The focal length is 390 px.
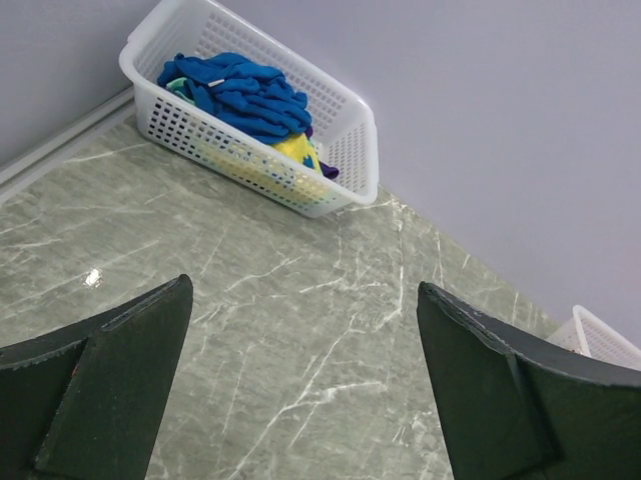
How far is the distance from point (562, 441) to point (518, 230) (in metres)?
0.783

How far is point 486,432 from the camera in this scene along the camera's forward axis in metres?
0.088

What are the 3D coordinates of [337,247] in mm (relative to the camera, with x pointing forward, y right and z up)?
(600, 27, -8)

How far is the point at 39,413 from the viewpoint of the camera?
0.070 meters

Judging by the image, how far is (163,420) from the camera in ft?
1.143

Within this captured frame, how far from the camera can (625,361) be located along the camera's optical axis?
77.1 centimetres

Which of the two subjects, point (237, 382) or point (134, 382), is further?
point (237, 382)

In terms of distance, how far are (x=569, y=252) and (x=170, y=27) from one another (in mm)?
790

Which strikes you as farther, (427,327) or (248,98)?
(248,98)

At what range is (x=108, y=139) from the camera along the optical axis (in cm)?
47.4

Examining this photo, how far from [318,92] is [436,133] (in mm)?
215

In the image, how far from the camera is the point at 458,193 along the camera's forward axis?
74.4 cm

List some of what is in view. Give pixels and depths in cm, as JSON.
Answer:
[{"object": "blue towel", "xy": [245, 92], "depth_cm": 54.8}]

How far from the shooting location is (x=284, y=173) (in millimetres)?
500

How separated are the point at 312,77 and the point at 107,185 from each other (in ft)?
1.203

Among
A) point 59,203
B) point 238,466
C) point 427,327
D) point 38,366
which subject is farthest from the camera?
point 59,203

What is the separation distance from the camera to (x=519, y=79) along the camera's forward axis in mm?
592

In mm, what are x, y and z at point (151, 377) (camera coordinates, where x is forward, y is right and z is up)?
(115, -49, -40)
